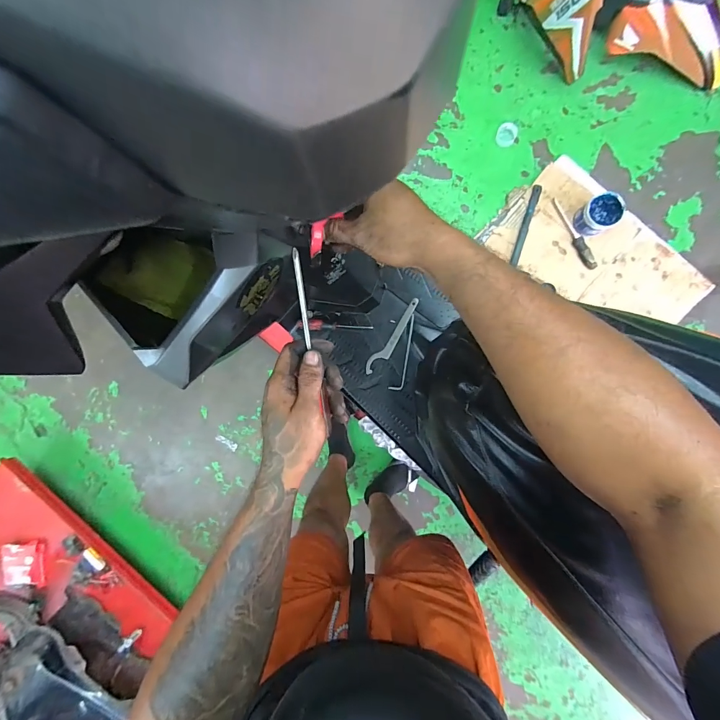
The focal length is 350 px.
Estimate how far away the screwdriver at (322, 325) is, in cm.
75.0
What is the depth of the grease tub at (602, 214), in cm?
104.3
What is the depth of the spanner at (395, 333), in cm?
72.8
